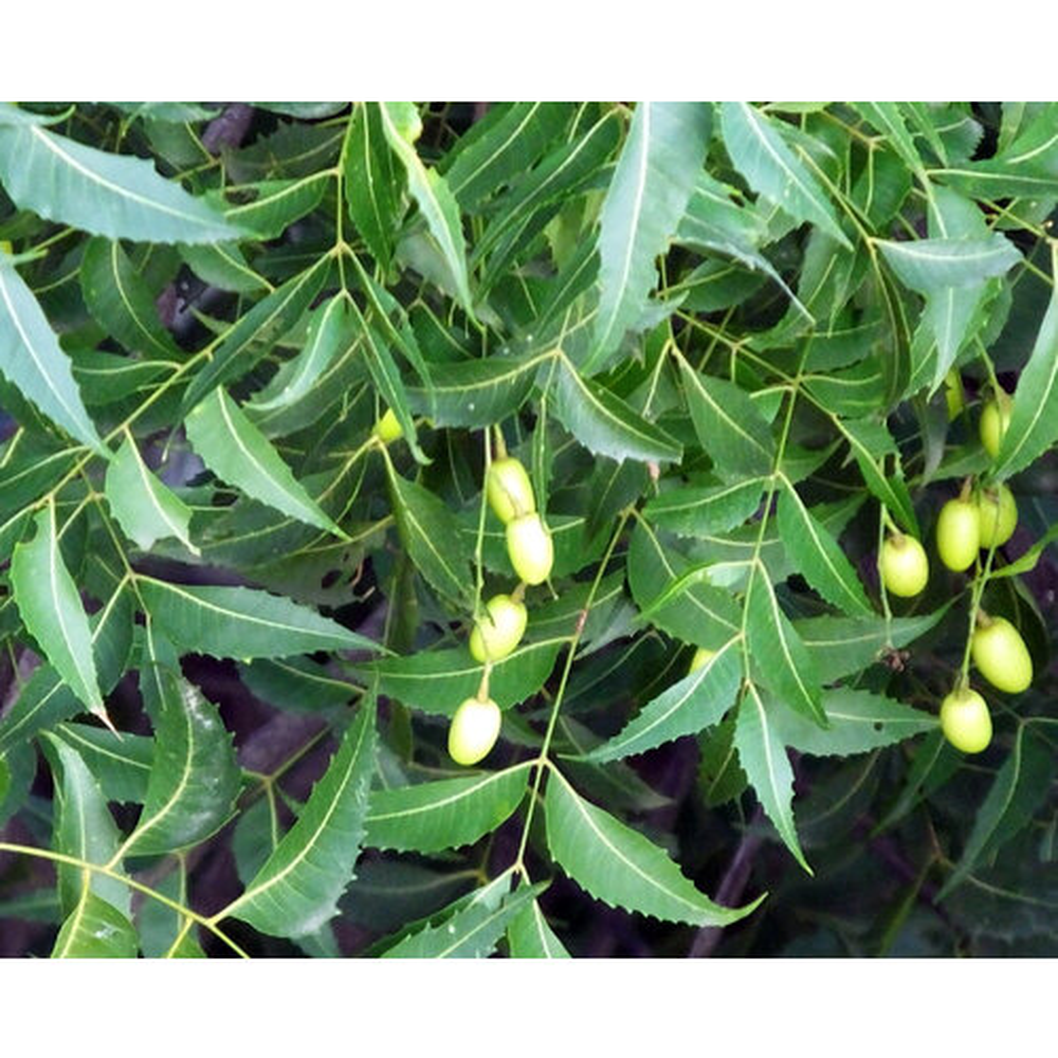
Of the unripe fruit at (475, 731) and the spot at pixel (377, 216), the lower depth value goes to the spot at pixel (377, 216).
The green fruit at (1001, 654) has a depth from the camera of 63.2 cm.
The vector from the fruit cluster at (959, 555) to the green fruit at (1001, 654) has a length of 2.5 cm.
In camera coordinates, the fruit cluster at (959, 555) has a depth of 62.7 cm.
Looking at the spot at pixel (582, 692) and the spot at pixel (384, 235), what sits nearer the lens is the spot at pixel (384, 235).
